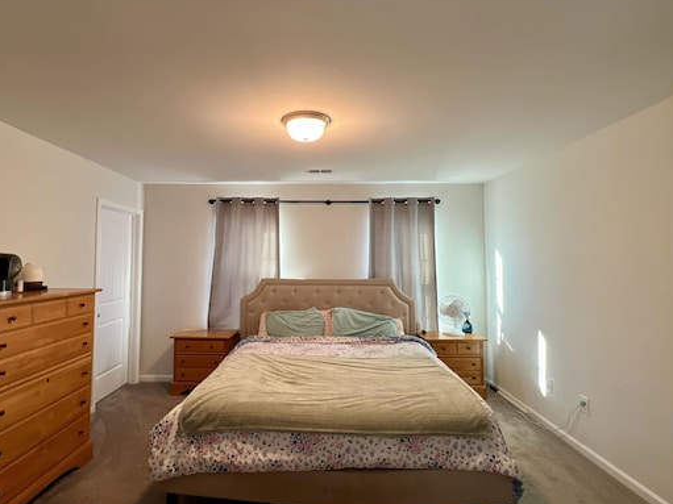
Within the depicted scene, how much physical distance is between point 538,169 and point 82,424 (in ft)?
14.0

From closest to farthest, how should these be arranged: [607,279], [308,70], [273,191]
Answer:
[308,70] < [607,279] < [273,191]

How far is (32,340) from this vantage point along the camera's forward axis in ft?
6.93

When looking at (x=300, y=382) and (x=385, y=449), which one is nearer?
(x=385, y=449)

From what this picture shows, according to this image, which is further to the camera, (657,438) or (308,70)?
(657,438)

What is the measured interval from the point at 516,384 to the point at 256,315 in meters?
2.81

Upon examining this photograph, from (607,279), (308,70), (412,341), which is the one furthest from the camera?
(412,341)

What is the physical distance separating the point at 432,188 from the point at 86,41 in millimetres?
3914

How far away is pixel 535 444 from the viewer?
3108 mm

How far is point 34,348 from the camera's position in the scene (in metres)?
2.14

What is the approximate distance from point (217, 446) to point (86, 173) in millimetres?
2828

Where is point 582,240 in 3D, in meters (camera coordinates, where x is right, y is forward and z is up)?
(1.85, 3.00, 0.09)

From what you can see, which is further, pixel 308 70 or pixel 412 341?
pixel 412 341

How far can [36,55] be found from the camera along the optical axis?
1.64 m

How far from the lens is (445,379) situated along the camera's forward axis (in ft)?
8.34

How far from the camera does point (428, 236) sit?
4.62m

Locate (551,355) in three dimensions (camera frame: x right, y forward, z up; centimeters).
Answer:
(183, 340, -89)

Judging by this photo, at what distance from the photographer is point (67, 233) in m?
3.15

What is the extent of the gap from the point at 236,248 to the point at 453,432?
3.19 meters

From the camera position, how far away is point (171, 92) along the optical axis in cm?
204

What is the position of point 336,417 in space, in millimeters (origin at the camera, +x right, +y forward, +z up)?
(-8, 2083, -900)

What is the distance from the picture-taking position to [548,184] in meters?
3.41

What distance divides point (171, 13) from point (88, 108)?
48.9 inches
